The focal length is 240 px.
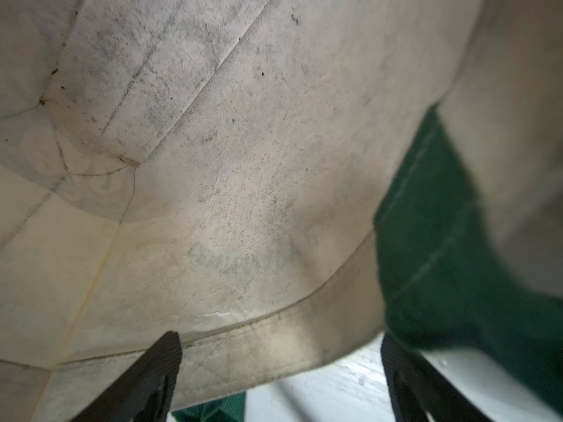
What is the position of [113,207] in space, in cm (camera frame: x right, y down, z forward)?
(-15.8, -0.3, 22.2)

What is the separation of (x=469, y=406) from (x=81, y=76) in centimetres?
33.6

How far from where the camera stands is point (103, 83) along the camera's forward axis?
233 millimetres

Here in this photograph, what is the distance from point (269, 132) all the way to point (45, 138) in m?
0.208

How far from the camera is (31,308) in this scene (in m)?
0.140

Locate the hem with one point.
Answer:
[275,340]

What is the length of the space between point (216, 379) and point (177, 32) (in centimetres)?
25.1

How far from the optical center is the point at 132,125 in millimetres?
259

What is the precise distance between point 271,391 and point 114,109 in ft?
0.941

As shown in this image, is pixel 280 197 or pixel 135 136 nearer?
pixel 280 197

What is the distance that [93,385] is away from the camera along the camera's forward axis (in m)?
0.124

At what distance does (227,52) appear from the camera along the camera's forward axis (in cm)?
20.2

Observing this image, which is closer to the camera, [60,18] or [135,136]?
[60,18]

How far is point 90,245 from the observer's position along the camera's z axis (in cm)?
18.6

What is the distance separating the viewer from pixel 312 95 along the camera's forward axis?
0.535 feet

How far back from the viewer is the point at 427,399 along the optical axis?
0.068m

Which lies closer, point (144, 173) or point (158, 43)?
point (158, 43)

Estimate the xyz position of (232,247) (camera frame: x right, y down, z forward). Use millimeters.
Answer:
(-37, 25, 179)
